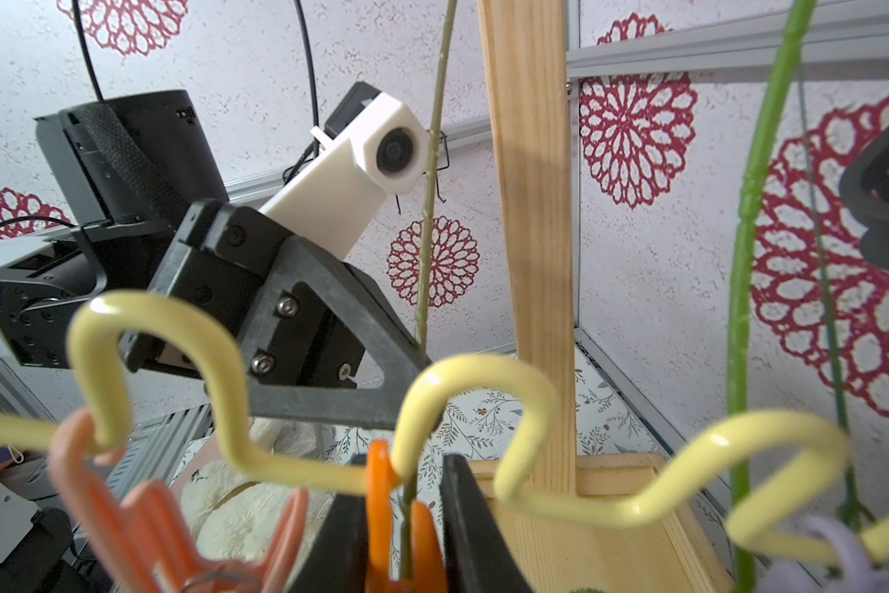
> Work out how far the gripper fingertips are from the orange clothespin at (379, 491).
1.3 in
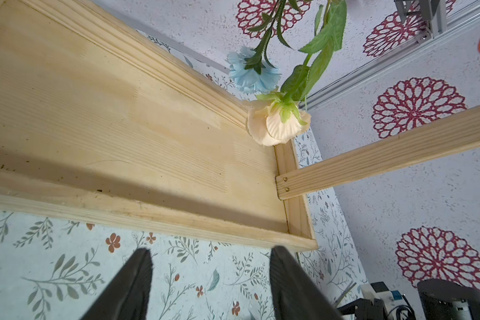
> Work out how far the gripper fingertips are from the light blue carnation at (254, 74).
8.4 in
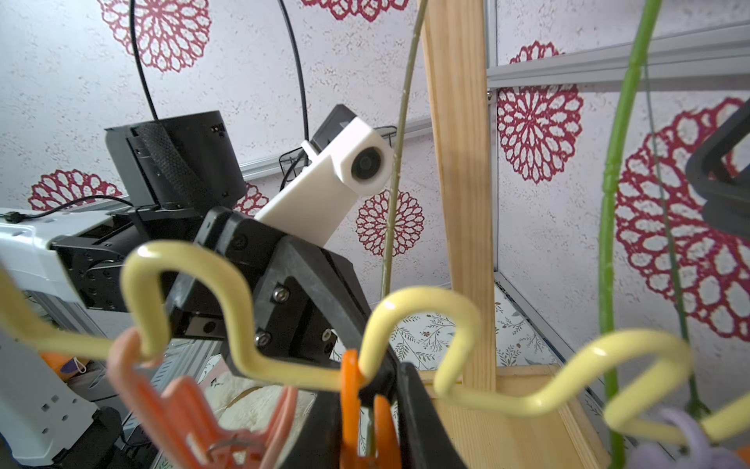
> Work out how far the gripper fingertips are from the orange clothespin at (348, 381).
1.3 in
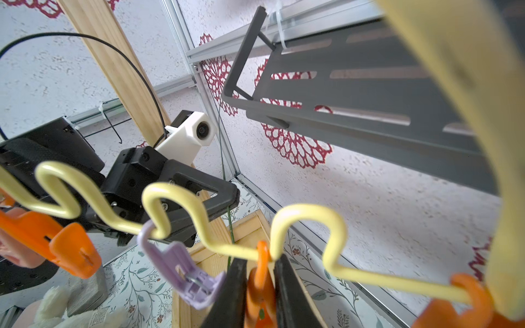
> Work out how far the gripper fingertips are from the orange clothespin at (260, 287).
0.9 in
